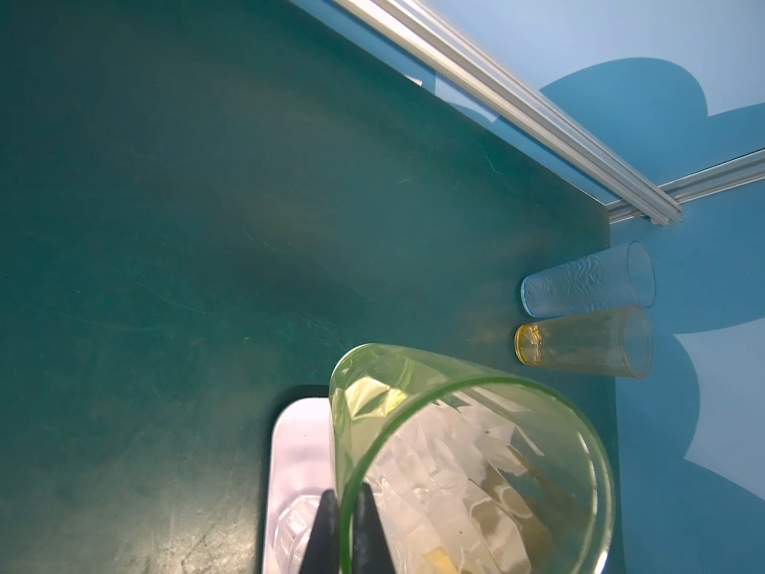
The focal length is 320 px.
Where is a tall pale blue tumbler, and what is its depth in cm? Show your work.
Position in the image: (608, 280)
Opposite edges: (584, 257), (590, 311)
Span in pixels = sqrt((590 - 584)**2 + (311 - 257)**2) = 54 px
Physical span ~ 6.9 cm
Distance from the camera = focal length * physical span / span in pixels = 320 * 6.9 / 54 = 40.9 cm
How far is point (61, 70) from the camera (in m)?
0.25
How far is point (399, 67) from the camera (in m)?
0.41
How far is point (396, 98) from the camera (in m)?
0.41
